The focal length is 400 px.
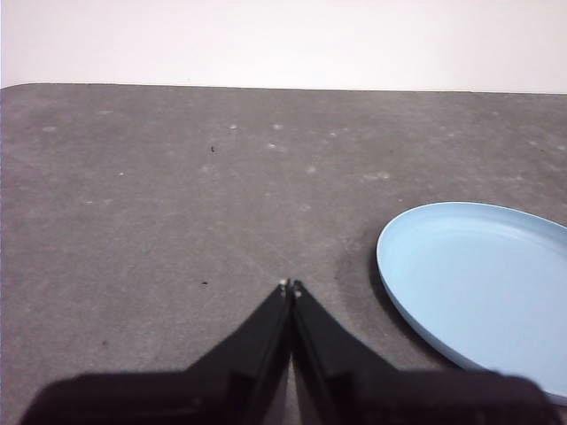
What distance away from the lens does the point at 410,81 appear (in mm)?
791

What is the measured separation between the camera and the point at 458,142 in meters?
0.576

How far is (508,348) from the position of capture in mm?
261

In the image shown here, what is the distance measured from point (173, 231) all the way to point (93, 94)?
1.410 feet

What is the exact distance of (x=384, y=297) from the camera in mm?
298

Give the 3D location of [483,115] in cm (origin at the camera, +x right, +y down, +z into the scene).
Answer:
(32.9, -16.7, 69.0)

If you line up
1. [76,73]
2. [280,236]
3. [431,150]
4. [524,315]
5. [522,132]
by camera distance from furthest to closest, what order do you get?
1. [76,73]
2. [522,132]
3. [431,150]
4. [280,236]
5. [524,315]

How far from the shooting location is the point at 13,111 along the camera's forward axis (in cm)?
57.1

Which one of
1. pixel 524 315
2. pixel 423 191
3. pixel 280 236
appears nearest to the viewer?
pixel 524 315

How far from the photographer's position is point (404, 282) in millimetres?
308

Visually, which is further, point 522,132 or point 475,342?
point 522,132

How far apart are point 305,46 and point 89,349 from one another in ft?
2.081

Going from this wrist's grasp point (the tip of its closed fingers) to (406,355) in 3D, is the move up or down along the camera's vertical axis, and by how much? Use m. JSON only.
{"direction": "down", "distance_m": 0.063}

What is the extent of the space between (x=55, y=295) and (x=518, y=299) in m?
0.331

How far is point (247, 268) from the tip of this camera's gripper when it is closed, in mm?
185

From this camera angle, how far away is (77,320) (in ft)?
0.851

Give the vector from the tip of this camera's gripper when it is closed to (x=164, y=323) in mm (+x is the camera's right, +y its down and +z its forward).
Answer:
(-82, 45, 130)

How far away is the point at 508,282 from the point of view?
315mm

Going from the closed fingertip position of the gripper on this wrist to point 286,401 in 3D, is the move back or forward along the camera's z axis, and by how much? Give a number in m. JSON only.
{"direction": "forward", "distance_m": 0.091}

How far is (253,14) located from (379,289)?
1.853 feet

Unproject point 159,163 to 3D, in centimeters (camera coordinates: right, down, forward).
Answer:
(-15.0, -5.7, 46.0)

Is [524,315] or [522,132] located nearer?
[524,315]

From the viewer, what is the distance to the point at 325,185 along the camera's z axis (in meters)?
0.442

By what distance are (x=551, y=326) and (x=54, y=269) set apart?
356mm

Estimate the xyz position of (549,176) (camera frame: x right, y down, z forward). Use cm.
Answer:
(32.1, -4.5, 50.1)

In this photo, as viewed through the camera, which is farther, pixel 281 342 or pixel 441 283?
pixel 441 283

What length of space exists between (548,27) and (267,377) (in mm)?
928
